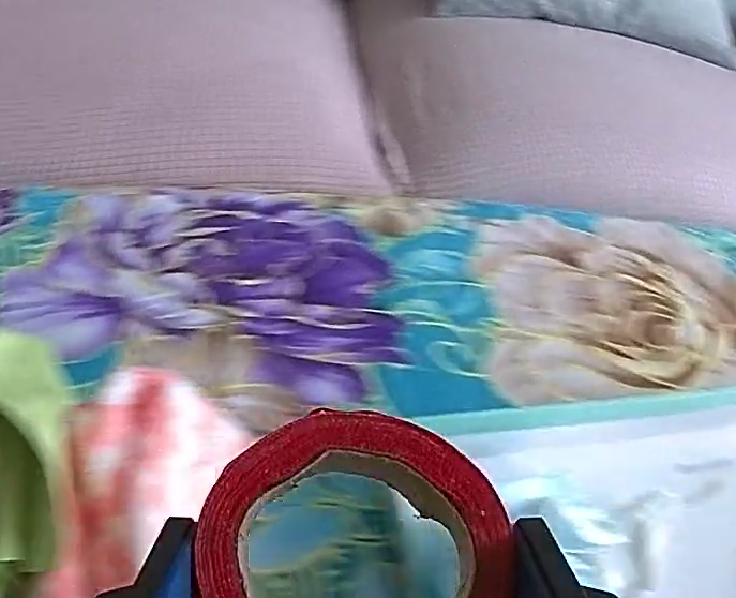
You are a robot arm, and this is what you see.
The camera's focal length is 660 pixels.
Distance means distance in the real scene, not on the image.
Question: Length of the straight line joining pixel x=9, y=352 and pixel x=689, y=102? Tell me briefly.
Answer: Best guess: 64.8 cm.

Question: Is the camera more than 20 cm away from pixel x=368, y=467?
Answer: nope

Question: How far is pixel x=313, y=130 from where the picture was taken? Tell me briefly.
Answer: Estimated at 48.3 cm.

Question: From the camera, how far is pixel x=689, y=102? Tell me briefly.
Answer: Roughly 60.7 cm from the viewpoint.

